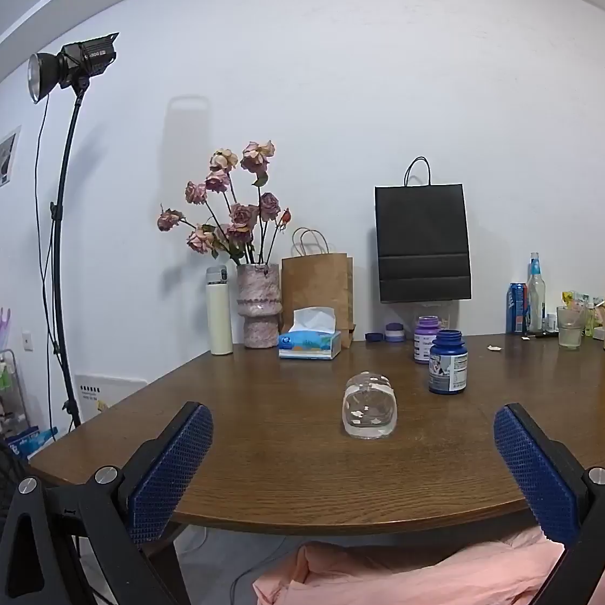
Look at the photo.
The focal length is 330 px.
Does the blue pill bottle at x=447, y=362 have a width larger than 2 in?
Answer: Yes
Estimate the physical length of the blue pill bottle at x=447, y=362 from the picture. (Unit: inches)
Answer: I'd put the blue pill bottle at x=447, y=362 at 4.1 in.
Is the blue pill bottle at x=447, y=362 farther from the camera than the brown table at x=268, y=472, or is it the other way around?
Answer: The blue pill bottle is the farther one.
